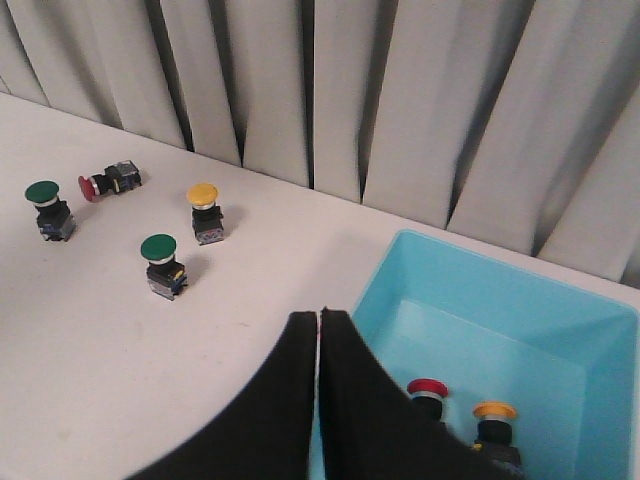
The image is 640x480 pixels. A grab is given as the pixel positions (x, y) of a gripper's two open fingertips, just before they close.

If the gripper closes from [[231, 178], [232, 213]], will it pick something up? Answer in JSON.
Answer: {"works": false, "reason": "slips"}

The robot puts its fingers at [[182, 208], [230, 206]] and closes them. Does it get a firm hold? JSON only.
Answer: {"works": true}

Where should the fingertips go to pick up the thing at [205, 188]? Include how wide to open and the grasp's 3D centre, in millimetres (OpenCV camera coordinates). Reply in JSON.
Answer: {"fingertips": [[183, 213], [228, 206]], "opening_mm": 57, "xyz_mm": [-142, -23, 630]}

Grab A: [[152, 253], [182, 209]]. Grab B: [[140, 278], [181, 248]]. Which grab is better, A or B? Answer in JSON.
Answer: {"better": "B", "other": "finger_hits_object"}

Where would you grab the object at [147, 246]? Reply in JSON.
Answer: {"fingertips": [[136, 272], [189, 256]]}

